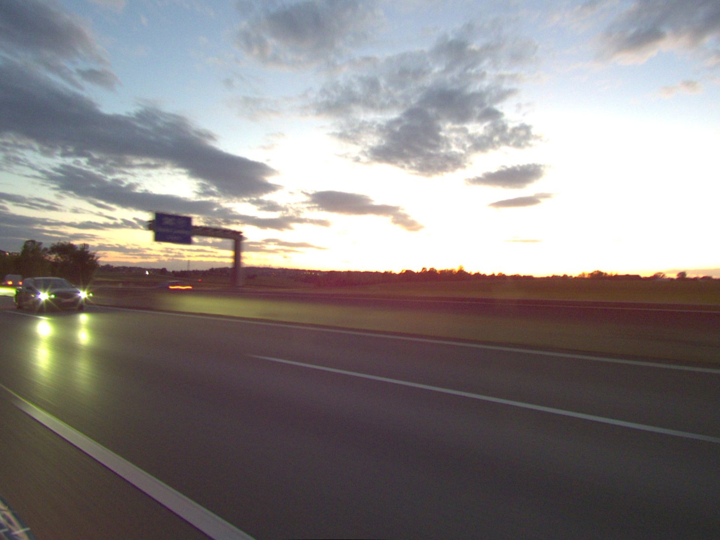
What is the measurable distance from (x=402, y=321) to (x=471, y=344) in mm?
2352

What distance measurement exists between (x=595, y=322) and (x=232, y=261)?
4677cm

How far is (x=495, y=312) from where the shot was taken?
9.93m

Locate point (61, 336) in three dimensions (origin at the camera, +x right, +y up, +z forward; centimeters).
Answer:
(-757, -165, 1108)

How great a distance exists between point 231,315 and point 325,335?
603cm

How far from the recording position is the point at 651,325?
816 cm

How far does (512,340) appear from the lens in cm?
945

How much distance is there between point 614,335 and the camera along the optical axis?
8.50m

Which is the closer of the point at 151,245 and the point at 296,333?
the point at 296,333

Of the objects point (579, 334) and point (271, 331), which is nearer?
point (579, 334)

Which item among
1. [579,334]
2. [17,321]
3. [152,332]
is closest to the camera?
[579,334]

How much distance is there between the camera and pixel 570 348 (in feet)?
28.7

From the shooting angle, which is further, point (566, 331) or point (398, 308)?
point (398, 308)

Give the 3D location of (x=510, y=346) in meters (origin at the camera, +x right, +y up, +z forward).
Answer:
(2.99, -1.49, 9.08)

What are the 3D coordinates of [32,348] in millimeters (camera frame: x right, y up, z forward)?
(-6920, -1602, 9182)

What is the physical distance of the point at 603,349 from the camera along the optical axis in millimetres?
8427

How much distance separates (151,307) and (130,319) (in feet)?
13.9

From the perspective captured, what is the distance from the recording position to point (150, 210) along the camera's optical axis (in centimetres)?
4332

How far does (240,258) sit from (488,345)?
45.3 meters

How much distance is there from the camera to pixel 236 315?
15563 mm

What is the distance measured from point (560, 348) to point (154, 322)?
11.8 metres

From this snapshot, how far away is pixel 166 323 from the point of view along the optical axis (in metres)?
14.1

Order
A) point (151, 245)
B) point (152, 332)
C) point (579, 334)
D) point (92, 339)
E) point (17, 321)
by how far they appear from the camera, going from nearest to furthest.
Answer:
point (579, 334), point (92, 339), point (152, 332), point (17, 321), point (151, 245)
